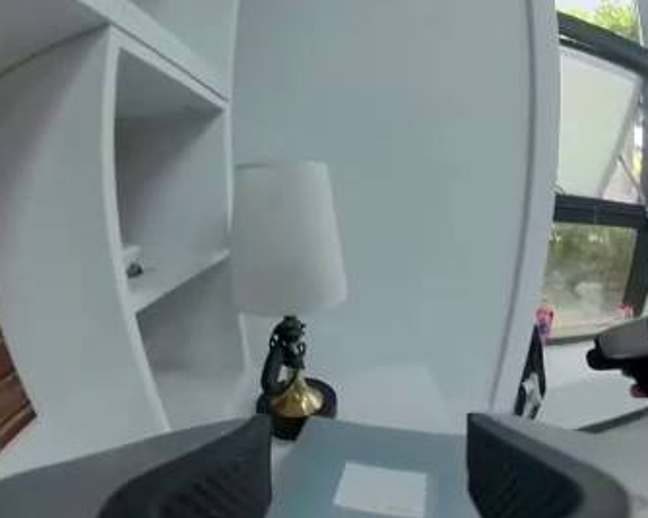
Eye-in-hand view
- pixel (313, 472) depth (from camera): 0.276 m.
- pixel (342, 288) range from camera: 0.370 m.
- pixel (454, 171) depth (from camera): 0.766 m.
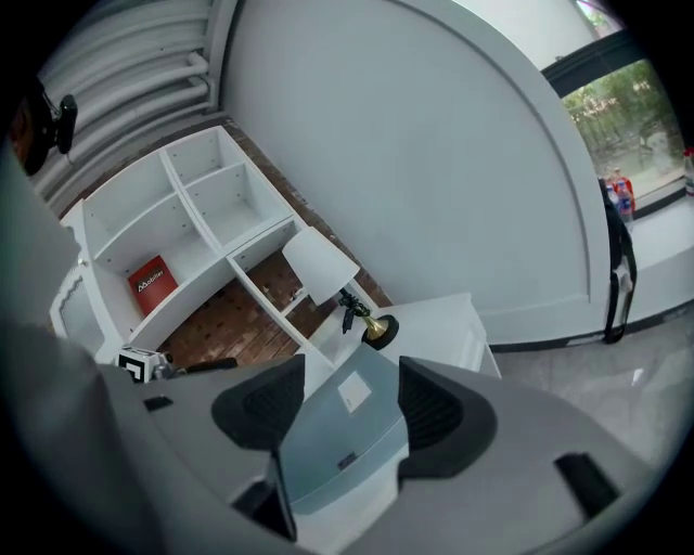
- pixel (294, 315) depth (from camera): 0.767 m.
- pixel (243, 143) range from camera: 0.866 m.
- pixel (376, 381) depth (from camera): 0.271 m.
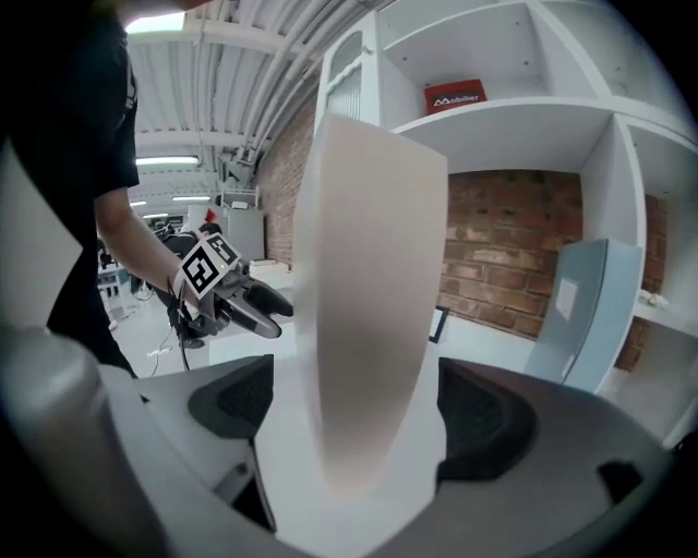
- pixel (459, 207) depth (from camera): 0.452 m.
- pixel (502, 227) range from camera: 0.366 m.
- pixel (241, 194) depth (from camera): 2.280 m.
